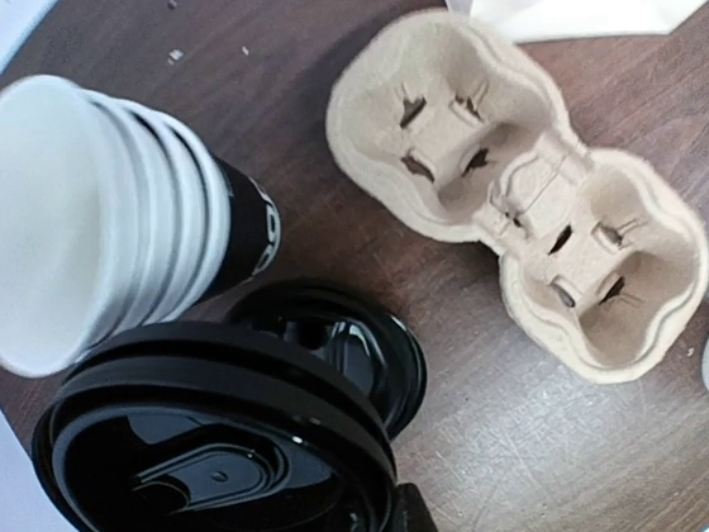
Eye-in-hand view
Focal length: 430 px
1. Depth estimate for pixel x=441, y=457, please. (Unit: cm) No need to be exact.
Roughly 24 cm.
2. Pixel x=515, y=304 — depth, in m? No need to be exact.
Roughly 0.19 m.
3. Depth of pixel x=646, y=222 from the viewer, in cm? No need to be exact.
Roughly 18 cm.
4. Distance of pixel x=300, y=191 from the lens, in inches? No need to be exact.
Roughly 10 in.
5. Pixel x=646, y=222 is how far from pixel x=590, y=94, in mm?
Roughly 87 mm.
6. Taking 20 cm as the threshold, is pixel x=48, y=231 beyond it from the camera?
No.
